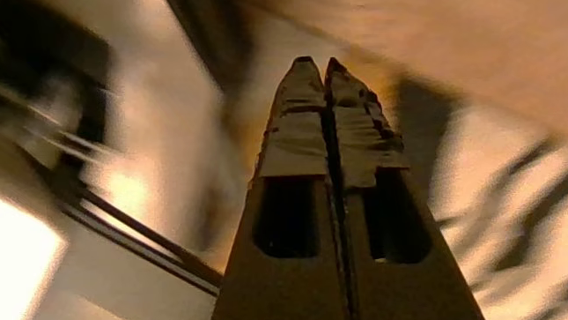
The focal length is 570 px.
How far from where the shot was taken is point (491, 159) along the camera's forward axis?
2.286ft

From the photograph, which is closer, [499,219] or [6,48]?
[6,48]

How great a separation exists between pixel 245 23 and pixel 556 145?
0.391 metres

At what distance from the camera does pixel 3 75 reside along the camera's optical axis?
49.6 cm

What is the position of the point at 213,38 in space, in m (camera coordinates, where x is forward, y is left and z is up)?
(0.496, 0.063, 0.108)

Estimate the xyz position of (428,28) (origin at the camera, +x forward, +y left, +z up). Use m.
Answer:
(0.621, -0.159, 0.146)

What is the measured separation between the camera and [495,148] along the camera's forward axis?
2.257 ft

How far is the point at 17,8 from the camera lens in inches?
18.11

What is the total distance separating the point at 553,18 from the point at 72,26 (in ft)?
1.554

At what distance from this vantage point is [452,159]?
0.711 meters

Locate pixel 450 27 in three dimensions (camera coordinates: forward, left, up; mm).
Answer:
(615, -182, 145)

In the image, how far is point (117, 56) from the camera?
1.525ft

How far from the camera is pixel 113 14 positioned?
442 mm

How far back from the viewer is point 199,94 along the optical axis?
487 mm

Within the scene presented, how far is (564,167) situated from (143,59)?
1.665ft

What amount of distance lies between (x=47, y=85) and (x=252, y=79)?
0.919 ft

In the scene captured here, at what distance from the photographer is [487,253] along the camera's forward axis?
78.2 centimetres

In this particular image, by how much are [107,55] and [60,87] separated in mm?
60

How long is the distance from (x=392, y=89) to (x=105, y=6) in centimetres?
36.2
